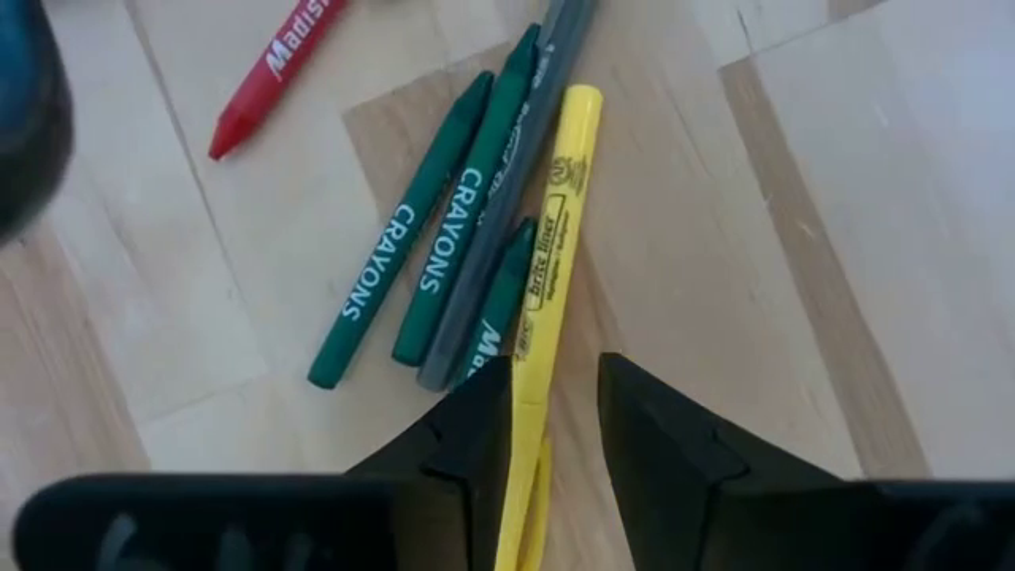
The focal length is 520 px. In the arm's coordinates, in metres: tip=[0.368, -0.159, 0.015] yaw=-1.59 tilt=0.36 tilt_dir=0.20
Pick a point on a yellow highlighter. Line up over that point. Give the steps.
Yellow highlighter: at (540, 270)
Where the gripper would land: (557, 371)
Error right in the image ≈ -0.004 m
Error up in the image ≈ 0.024 m
Image right, in the arm's axes = (cos(yaw), sin(yaw)) = (cos(-1.59), sin(-1.59)) = (-0.019, -1.000)
Image up, in the arm's axes = (-sin(yaw), cos(yaw)) = (1.000, -0.019)
Move = error right × image right + error up × image up = -0.004 × (-0.019, -1.000) + 0.024 × (1.000, -0.019) = (0.024, 0.004) m
Target = tip + move = (0.368, -0.159) + (0.024, 0.004) = (0.392, -0.155) m
Length of the move = √(0.024² + 0.004²) = 0.024 m
Lined up already (within 0.02 m)? 0.024 ≥ 0.02, so no
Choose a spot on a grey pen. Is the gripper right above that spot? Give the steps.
Grey pen: at (508, 206)
Where the gripper would land: (557, 371)
Error right in the image ≈ -0.012 m
Error up in the image ≈ 0.040 m
Image right, in the arm's axes = (cos(yaw), sin(yaw)) = (cos(-1.59), sin(-1.59)) = (-0.019, -1.000)
Image up, in the arm's axes = (-sin(yaw), cos(yaw)) = (1.000, -0.019)
Move = error right × image right + error up × image up = -0.012 × (-0.019, -1.000) + 0.040 × (1.000, -0.019) = (0.040, 0.011) m
Target = tip + move = (0.368, -0.159) + (0.040, 0.011) = (0.408, -0.148) m
Length of the move = √(0.040² + 0.011²) = 0.041 m
Lined up (within 0.02 m)? 0.041 ≥ 0.02, so no
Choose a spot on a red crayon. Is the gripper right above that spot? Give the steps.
Red crayon: at (270, 72)
Where the gripper would land: (557, 371)
Error right in the image ≈ -0.071 m
Error up in the image ≈ 0.074 m
Image right, in the arm's axes = (cos(yaw), sin(yaw)) = (cos(-1.59), sin(-1.59)) = (-0.019, -1.000)
Image up, in the arm's axes = (-sin(yaw), cos(yaw)) = (1.000, -0.019)
Move = error right × image right + error up × image up = -0.071 × (-0.019, -1.000) + 0.074 × (1.000, -0.019) = (0.075, 0.070) m
Target = tip + move = (0.368, -0.159) + (0.075, 0.070) = (0.443, -0.089) m
Length of the move = √(0.075² + 0.070²) = 0.103 m
Lined up (within 0.02 m)? 0.103 ≥ 0.02, so no
